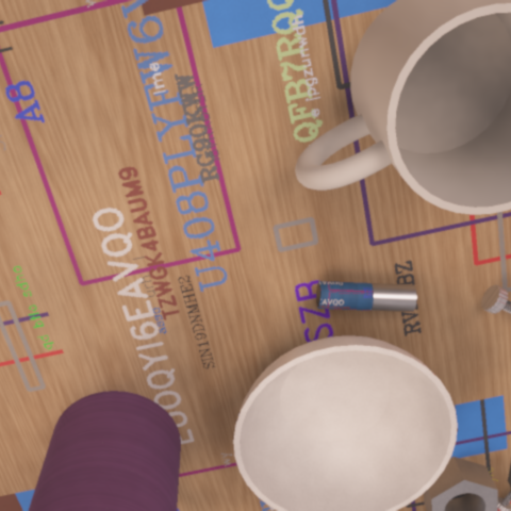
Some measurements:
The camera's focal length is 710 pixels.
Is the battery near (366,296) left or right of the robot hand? right
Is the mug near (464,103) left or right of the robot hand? right
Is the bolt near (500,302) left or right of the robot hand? right
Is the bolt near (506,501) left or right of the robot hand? right
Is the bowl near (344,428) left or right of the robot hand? right
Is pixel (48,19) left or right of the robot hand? left
